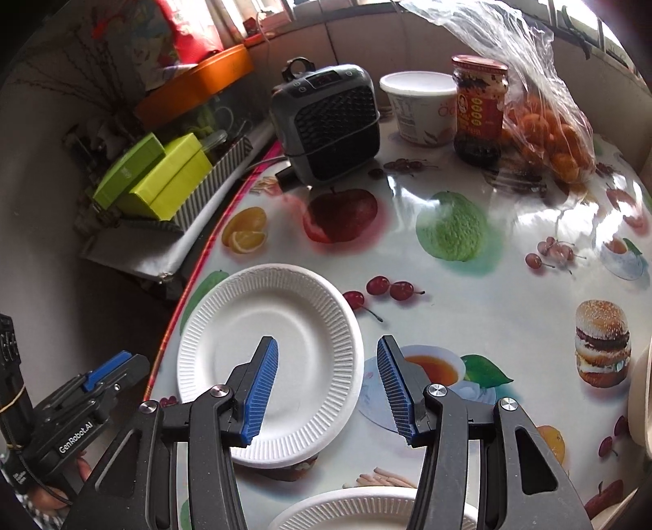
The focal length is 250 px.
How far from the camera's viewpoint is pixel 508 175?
225mm

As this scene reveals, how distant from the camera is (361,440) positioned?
0.15 meters

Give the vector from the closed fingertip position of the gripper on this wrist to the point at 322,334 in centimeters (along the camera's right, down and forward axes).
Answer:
(-0.3, 0.7, 6.2)

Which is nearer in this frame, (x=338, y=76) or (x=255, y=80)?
(x=338, y=76)

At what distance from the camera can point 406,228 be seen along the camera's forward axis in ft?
0.75

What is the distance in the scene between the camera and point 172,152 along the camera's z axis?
1.053 feet

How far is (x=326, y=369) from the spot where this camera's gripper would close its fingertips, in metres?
0.06

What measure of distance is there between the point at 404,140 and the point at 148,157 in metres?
0.40

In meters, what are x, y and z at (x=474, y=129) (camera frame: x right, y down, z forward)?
(0.168, -0.168, 0.211)

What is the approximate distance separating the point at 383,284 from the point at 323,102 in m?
0.18

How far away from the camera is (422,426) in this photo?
0.06m

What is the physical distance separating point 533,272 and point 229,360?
0.28 m

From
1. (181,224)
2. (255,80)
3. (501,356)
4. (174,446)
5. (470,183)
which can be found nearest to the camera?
(174,446)

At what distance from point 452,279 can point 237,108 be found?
53.5 centimetres

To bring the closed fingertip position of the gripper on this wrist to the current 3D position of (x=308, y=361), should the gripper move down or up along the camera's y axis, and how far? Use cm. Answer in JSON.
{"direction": "down", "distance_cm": 2.8}

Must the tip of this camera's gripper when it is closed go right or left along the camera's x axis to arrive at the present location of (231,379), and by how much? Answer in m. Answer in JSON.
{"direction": "left", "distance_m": 0.036}

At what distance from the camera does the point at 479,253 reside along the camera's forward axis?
192 mm

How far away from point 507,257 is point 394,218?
0.383 ft

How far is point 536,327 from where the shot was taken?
0.14 metres

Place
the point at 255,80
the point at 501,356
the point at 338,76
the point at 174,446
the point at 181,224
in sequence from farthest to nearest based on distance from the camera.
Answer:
the point at 255,80
the point at 181,224
the point at 338,76
the point at 501,356
the point at 174,446

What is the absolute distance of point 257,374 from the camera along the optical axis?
0.09 meters

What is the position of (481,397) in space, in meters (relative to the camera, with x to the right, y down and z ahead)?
(0.109, 0.084, 0.137)

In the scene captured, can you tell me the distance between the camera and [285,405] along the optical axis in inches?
6.83

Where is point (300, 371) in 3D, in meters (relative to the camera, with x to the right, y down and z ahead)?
(-0.019, 0.072, 0.185)

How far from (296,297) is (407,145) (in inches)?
10.09

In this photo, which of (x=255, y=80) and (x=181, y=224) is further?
(x=255, y=80)

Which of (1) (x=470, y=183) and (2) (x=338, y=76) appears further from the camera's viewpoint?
(1) (x=470, y=183)
